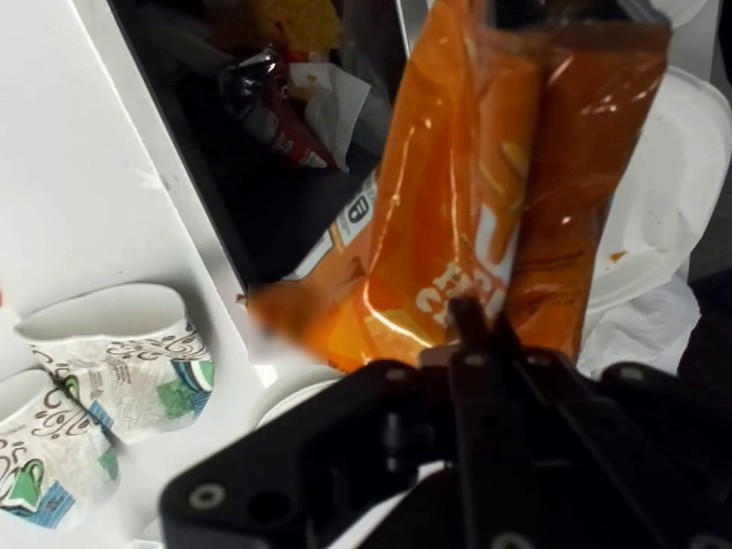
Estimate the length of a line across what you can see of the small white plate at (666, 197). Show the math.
Real span ~ 18.4 cm
Edge pixels: (622, 302), (712, 86)
Span in the image = sqrt((712 - 622)**2 + (302 - 86)**2) = 234 px
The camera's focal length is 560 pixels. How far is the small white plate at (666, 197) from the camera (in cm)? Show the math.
Distance from the camera = focal length * real span / span in the image = 560 * 18.4 / 234 = 44.0 cm
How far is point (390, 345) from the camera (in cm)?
17.7
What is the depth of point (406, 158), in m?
0.16
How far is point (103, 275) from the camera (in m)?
0.37
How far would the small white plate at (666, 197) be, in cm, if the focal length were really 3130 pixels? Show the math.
Distance from the camera = focal length * real span / span in the image = 3130 * 18.4 / 234 = 246.1 cm
